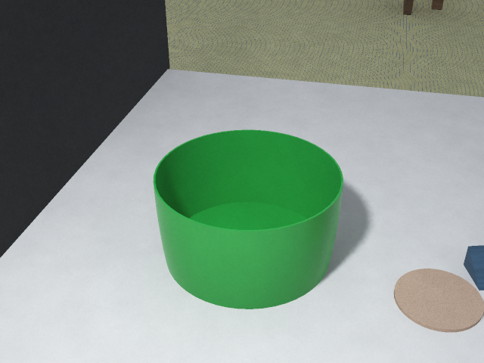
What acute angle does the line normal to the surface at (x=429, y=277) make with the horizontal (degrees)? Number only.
90
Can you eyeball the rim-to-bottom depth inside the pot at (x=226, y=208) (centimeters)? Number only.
10.7
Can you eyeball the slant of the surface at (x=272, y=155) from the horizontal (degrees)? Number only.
88
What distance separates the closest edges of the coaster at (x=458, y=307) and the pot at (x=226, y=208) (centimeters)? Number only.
7.7
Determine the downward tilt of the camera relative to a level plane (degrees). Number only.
33
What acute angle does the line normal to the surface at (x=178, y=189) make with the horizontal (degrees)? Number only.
3
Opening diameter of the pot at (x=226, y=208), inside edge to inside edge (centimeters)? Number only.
20.7
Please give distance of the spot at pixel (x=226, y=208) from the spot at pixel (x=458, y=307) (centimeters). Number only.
31.4
